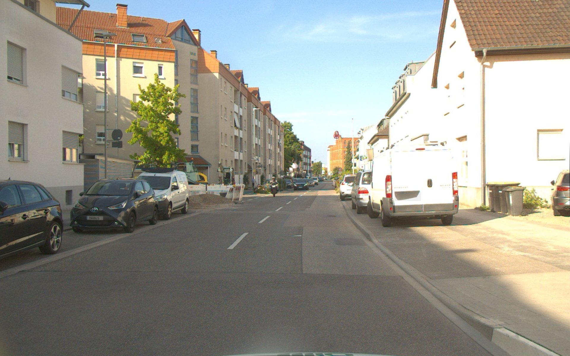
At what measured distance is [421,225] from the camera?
13770 millimetres

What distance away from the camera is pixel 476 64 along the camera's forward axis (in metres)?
19.3

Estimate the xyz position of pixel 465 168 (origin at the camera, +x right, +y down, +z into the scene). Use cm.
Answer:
(828, -27, 2255)

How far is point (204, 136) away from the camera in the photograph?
1980 inches

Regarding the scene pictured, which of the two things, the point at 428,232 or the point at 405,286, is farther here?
the point at 428,232

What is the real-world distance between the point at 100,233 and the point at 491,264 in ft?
32.3

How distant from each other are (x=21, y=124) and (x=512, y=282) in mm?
17770

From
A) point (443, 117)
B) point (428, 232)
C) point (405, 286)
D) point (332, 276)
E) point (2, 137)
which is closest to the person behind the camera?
point (405, 286)

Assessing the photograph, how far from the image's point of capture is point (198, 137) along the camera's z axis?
50.3 m

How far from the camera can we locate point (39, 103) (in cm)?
1909

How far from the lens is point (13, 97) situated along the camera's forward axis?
1743cm

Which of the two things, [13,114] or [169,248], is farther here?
[13,114]

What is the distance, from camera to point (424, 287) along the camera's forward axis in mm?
6843

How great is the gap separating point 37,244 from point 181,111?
33.6 metres

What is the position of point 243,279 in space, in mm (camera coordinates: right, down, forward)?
(-673, 1459, 7061)

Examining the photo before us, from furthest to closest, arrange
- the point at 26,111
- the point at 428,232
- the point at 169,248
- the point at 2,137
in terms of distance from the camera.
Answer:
the point at 26,111 → the point at 2,137 → the point at 428,232 → the point at 169,248

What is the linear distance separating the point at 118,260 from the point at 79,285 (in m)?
2.11

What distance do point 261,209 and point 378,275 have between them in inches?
600

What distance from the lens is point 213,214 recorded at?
794 inches

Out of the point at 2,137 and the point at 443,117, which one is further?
the point at 443,117

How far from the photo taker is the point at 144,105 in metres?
41.6

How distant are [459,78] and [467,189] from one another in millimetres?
5016

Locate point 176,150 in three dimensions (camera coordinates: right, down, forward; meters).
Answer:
(-9.69, -1.98, 41.12)
